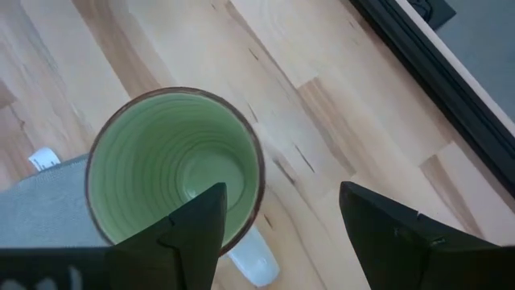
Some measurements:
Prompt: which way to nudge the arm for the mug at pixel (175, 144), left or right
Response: left

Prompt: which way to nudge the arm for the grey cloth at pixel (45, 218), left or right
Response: left

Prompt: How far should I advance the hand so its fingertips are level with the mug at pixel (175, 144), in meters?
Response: 0.079 m

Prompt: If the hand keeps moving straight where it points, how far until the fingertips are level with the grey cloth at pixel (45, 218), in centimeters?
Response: 8.2 cm

